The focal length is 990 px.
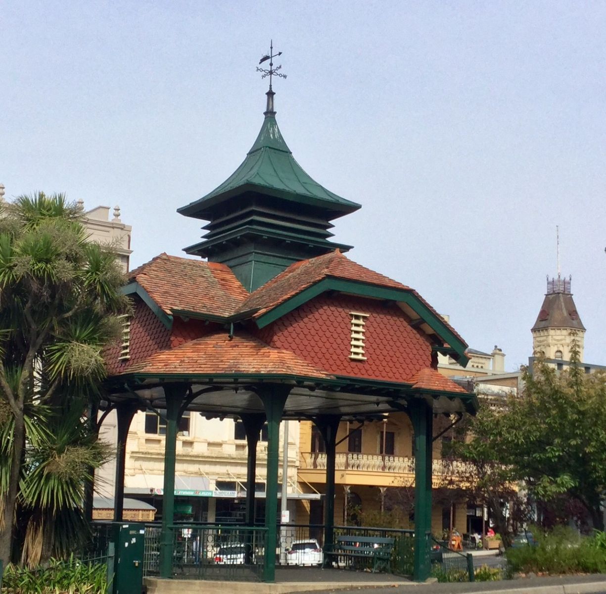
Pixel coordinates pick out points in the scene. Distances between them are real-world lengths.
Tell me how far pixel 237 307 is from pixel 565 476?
39.1ft

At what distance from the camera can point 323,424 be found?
2733 cm

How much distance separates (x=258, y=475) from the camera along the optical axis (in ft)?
167

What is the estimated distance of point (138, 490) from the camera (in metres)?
45.7

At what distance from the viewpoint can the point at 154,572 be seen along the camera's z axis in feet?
66.1

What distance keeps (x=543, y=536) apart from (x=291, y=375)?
347 inches

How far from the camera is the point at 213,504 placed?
1956 inches

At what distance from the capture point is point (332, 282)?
2177 cm

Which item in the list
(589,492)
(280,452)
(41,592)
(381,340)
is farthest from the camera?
(280,452)

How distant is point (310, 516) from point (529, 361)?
1635cm

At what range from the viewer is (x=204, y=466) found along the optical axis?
49.2 metres

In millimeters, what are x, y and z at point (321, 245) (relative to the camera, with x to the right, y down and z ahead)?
(496, -1364, 26047)

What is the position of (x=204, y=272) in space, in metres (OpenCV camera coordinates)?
(-2.47, -0.60, 24.66)

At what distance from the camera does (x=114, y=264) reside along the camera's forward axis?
65.8 feet

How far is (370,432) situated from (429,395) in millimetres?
34172

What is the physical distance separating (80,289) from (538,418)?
17.3 metres

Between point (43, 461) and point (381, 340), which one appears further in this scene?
point (381, 340)

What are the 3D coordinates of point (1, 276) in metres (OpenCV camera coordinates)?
(-5.71, -0.38, 18.69)

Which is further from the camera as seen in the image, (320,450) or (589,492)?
(320,450)

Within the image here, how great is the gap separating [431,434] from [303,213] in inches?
266

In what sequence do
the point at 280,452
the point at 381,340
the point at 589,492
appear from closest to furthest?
the point at 381,340 → the point at 589,492 → the point at 280,452

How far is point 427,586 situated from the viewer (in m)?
20.6
